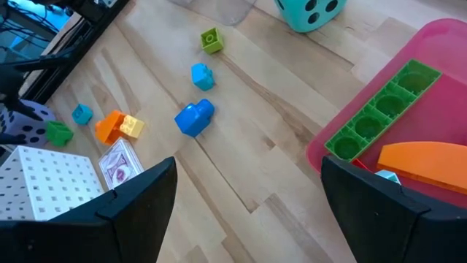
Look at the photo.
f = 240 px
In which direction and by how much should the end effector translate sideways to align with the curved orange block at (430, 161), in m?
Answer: 0.173 meters to the right
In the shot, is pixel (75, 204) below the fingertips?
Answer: Yes
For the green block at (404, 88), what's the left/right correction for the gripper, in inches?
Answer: 6.5 inches to the right
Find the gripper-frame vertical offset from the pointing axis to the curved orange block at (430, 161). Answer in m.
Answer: 0.048 meters down
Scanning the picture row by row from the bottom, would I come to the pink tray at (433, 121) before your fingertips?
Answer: No
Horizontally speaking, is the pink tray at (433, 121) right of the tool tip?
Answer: Yes
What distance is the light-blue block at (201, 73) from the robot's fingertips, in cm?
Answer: 28.7 centimeters
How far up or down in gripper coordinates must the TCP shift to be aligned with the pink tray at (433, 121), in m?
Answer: 0.024 meters down
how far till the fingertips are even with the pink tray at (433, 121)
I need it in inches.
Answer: 5.7 inches
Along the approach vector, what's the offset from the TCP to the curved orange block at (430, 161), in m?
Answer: 0.098 meters
